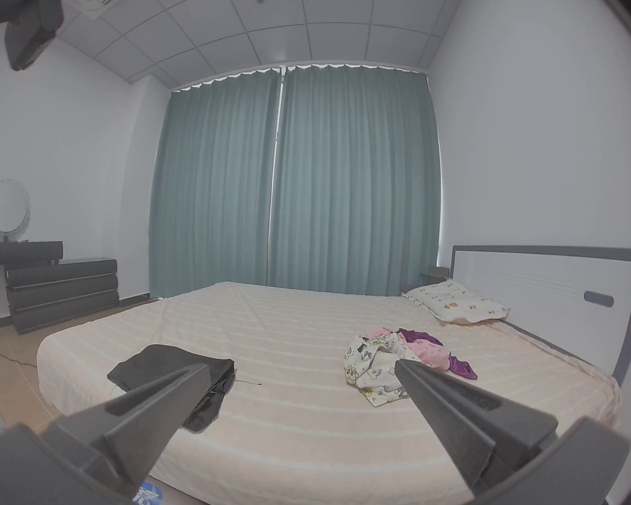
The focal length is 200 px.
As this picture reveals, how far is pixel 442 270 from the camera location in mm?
1725

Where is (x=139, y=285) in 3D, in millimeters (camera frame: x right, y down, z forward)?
(-2149, 379, 1943)

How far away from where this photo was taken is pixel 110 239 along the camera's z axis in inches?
64.30

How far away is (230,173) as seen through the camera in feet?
6.62

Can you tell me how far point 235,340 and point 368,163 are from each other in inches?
75.11

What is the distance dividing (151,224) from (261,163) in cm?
161.6

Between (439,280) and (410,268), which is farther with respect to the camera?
(410,268)

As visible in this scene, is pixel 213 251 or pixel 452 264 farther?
pixel 213 251

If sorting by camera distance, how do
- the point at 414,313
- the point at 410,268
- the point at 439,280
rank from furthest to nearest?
the point at 410,268
the point at 439,280
the point at 414,313

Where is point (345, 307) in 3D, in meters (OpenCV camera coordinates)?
(0.189, 0.340, 1.235)

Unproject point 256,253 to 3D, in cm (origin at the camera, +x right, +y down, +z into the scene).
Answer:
(-60.3, 0.8, 202.0)

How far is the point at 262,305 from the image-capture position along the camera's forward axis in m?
1.14

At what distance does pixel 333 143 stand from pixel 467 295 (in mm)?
1760

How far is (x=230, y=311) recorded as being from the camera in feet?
3.18

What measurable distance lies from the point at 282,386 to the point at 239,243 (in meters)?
1.79

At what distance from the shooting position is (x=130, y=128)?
5.231 feet

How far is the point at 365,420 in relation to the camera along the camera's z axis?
0.35 m

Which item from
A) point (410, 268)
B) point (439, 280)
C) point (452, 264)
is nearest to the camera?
point (452, 264)

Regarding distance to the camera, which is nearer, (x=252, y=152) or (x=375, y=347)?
(x=375, y=347)

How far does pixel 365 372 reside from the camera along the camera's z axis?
1.528ft

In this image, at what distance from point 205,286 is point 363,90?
110.11 inches

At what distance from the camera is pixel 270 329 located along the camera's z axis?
31.62 inches

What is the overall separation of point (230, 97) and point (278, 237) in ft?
6.03
